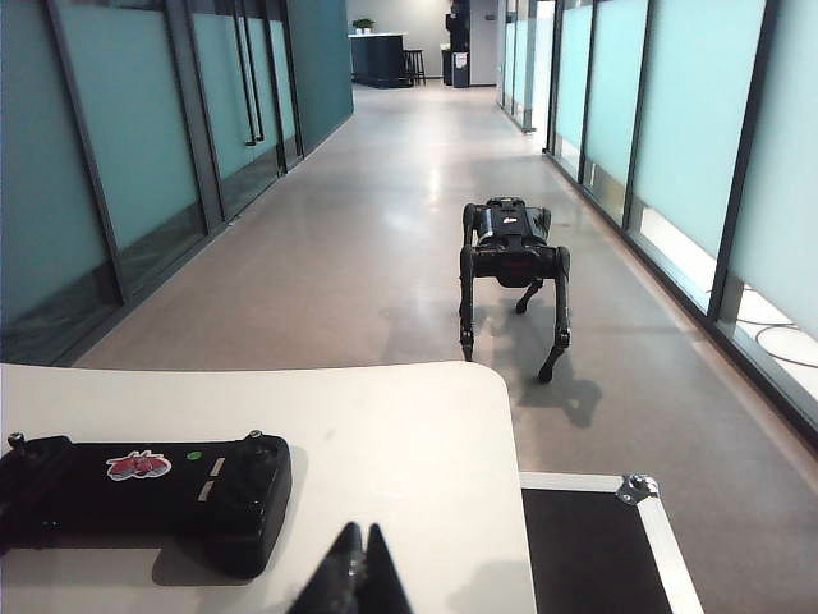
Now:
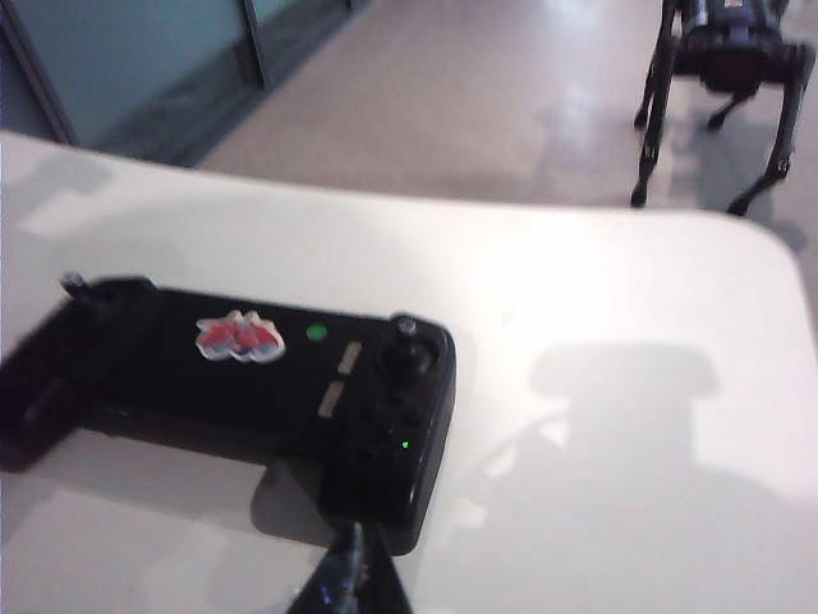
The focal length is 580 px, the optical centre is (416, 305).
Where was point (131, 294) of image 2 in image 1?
[54, 449]
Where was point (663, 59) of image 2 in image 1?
[466, 263]
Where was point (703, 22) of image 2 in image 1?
[490, 235]
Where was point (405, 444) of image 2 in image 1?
[256, 502]
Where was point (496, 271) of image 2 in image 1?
[321, 410]
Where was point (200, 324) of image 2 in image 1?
[109, 462]
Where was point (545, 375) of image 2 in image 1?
[352, 466]
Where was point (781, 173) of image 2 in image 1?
[564, 343]
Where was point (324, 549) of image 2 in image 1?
[205, 586]
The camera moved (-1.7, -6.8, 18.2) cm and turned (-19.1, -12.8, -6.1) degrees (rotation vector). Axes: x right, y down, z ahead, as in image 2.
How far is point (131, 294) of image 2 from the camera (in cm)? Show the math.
In image 1: (54, 449)
Lens distortion: small
Corrected for the turn = (54, 449) rotated by (19.1, 12.8, 6.1) degrees = (217, 220)
Parallax in x = 217 − 131 = 86 px
Pixels from centre = 217 − 416 = -199 px
Depth = (focal length × move right − pixels from centre × move ahead) ÷ parallax = (580 × (-1.7) − (-199) × 18.2) ÷ 86 = (-986 − (-3621.8)) ÷ 86 = 2635.8 ÷ 86 = 30.6 cm
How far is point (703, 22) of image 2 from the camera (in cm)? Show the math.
In image 1: (490, 235)
Lens distortion: small
Corrected for the turn = (490, 235) rotated by (19.1, 12.8, 6.1) degrees = (665, 28)
Parallax in x = 665 − 703 = -38 px
Pixels from centre = 665 − 416 = 249 px
Depth = (focal length × move right − pixels from centre × move ahead) ÷ parallax = (580 × (-1.7) − 249 × 18.2) ÷ (-38) = (-986 − 4531.8) ÷ (-38) = -5517.8 ÷ (-38) = 145.2 cm
